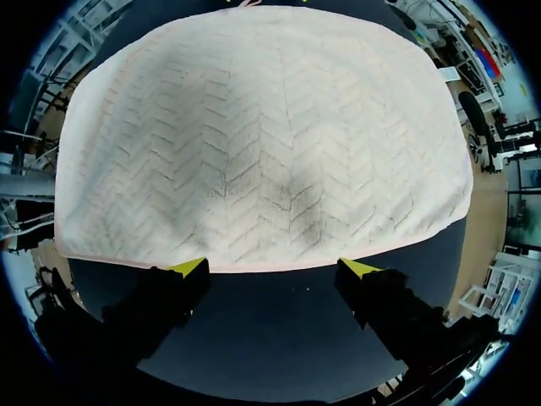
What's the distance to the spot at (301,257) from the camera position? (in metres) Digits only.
0.142
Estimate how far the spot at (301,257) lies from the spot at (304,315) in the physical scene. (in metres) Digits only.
0.065
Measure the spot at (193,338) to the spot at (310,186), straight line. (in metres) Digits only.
0.208
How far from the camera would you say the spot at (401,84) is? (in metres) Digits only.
0.145
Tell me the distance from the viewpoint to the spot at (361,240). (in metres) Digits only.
0.144
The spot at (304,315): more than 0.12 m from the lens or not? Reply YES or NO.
YES
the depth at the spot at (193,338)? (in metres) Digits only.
0.142
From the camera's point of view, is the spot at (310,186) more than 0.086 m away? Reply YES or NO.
YES
